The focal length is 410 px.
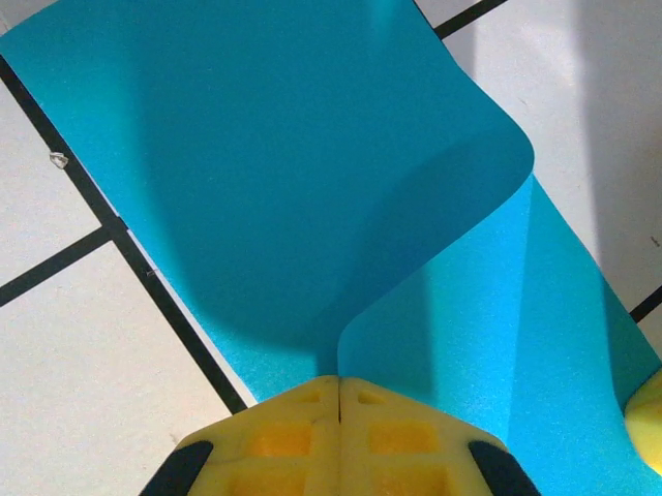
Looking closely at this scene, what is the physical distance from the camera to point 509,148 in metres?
0.116

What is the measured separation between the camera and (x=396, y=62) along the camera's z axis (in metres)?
0.113

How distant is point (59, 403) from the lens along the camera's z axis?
93 mm

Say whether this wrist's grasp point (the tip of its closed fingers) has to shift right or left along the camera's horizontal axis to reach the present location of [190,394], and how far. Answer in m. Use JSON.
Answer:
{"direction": "left", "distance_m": 0.035}

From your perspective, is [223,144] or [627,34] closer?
[223,144]

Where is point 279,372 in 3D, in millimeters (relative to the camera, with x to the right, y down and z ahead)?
(-12, 30, 102)

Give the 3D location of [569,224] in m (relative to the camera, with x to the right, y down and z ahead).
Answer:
(0.070, -0.007, 0.118)

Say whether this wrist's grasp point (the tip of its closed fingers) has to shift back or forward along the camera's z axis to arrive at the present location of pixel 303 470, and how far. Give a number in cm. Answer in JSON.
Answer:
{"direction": "back", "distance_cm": 3.5}

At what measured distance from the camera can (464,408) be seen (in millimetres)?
106

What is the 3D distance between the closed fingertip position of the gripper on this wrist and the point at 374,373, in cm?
1.4

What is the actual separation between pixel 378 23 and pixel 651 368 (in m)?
0.126

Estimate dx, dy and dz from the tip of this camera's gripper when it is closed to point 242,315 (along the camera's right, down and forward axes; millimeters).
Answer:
(-23, -18, 8)

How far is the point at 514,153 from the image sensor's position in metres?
0.117

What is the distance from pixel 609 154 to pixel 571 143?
1.3 cm

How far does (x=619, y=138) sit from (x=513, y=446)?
0.096m

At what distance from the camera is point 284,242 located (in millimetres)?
105

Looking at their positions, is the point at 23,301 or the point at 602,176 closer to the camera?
the point at 23,301

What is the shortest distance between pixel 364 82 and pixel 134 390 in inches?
3.84

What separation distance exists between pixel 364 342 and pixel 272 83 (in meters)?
0.071

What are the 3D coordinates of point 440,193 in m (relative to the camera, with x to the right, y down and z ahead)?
(0.031, -0.016, 0.113)

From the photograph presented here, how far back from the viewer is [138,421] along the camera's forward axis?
0.096 meters

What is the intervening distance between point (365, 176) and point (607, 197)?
74 millimetres

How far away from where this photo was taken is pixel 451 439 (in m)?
0.065

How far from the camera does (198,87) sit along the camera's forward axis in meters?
0.103
